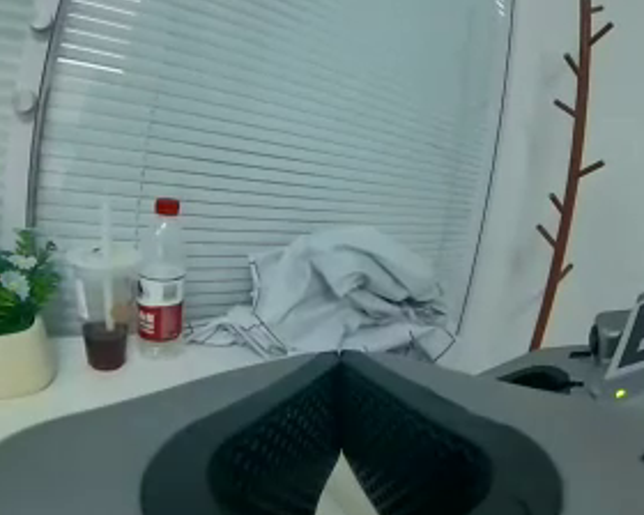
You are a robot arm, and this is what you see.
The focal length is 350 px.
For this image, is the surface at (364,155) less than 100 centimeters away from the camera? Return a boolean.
true
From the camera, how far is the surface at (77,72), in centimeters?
37.5 centimeters.
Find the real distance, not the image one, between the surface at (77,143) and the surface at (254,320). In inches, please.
Roughly 14.2 inches in a straight line.
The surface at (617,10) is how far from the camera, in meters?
The surface at (617,10) sits about 0.691 meters away.
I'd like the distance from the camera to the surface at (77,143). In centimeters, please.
41.2 centimeters from the camera.
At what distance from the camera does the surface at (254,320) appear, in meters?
Approximately 0.529 meters.
